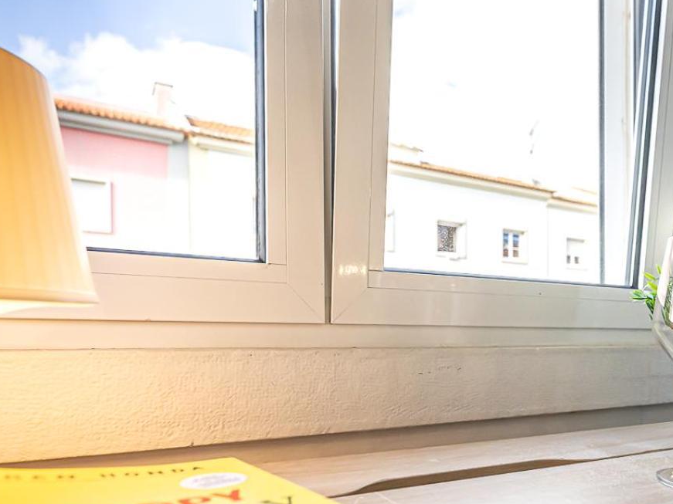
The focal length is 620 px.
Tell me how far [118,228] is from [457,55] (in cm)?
65

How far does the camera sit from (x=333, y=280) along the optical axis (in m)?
0.95

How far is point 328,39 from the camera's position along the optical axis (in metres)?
0.97

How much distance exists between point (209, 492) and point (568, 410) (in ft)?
2.67

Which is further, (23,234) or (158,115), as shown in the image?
(158,115)

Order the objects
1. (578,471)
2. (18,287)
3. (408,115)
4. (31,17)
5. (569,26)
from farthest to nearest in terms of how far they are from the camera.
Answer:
(569,26) > (408,115) > (31,17) > (578,471) > (18,287)

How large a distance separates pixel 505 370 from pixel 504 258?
0.23 meters

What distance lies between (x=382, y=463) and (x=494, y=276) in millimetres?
468

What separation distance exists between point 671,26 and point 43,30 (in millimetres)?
1175

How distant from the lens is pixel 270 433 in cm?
86

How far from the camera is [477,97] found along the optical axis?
115cm

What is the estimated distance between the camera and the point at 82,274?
1.76 ft

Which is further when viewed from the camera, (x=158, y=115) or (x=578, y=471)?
(x=158, y=115)

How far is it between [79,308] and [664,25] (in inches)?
48.5

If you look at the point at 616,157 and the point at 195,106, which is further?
the point at 616,157

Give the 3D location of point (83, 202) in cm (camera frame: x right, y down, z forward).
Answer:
(-33, -7, 88)

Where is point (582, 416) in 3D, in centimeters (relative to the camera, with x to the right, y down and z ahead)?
(46, 31, 110)

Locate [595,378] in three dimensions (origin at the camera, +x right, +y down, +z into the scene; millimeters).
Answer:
(478, 235, 1089)

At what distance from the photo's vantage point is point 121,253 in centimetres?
84

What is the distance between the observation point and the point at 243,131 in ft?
3.16

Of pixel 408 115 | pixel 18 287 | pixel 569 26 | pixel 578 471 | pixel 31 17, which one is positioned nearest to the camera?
pixel 18 287

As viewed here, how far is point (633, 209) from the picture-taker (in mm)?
1287

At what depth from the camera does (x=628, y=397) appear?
111 centimetres
